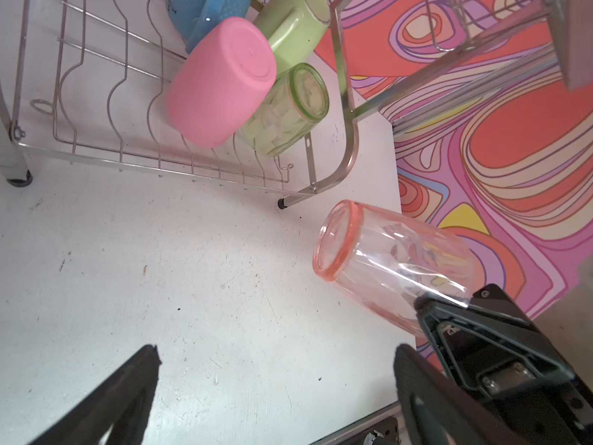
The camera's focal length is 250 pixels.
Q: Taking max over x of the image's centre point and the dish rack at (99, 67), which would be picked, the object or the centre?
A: the centre
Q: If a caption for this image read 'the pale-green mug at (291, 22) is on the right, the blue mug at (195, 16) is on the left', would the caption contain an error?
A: no
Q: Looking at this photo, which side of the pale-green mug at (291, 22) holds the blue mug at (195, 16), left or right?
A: left
